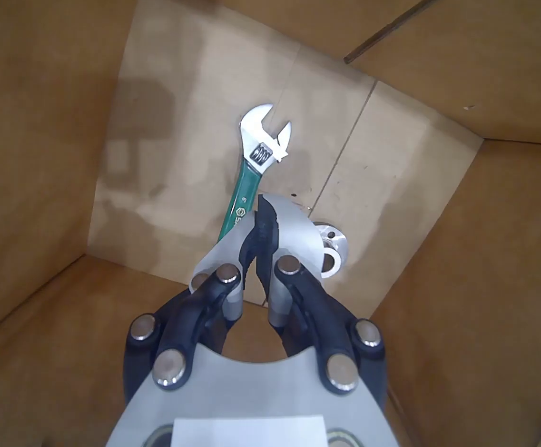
(1) So how far away from us is the green handle at (x=250, y=178) in this picture? Answer in a sentence.
Solution: From the viewpoint of this photo, the green handle at (x=250, y=178) is 7.1 in away.
(2) From the camera, how far is the small metal flange at (x=330, y=250)? Answer in a sentence.
Solution: Looking through the camera, the small metal flange at (x=330, y=250) is about 7.6 in away.
(3) Depth reading at the spot at (x=231, y=129)? Tell me briefly.
Solution: The scene depth at the spot at (x=231, y=129) is 6.8 in.
